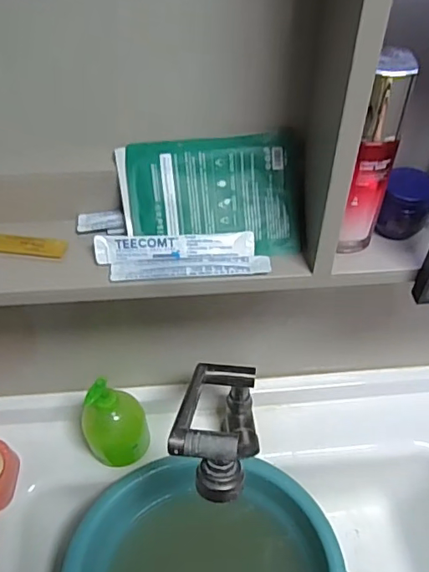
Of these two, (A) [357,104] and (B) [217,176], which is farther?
(B) [217,176]

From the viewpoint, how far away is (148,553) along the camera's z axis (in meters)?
0.666

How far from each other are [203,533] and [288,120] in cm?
53.7

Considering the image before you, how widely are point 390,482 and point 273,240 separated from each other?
20.36 inches

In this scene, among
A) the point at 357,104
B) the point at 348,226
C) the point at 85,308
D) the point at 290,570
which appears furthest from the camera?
the point at 85,308

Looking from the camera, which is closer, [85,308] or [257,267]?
[257,267]

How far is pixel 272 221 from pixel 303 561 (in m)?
0.467

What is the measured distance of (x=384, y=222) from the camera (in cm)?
50.0

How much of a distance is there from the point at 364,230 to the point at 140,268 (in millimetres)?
204

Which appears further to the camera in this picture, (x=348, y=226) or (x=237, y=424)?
(x=237, y=424)

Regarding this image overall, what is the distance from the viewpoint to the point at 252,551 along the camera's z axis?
676mm

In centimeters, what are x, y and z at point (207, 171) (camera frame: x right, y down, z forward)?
(-0.4, -9.7, 49.3)

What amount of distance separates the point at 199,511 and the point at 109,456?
0.153 meters

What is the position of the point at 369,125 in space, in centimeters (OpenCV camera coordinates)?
(12.4, -12.3, 43.8)

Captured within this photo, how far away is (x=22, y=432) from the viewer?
0.741 metres

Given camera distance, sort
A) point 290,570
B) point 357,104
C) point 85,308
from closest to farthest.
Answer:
1. point 357,104
2. point 290,570
3. point 85,308

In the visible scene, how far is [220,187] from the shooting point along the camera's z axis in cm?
49.5

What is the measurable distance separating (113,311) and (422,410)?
564 millimetres

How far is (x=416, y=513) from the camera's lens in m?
0.741

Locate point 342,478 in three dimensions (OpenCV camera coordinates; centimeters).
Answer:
(22.0, 32.8, 83.5)

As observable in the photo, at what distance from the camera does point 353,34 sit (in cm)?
34.7

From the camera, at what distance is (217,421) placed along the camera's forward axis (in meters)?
0.768

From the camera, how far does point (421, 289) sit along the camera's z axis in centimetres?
49.1
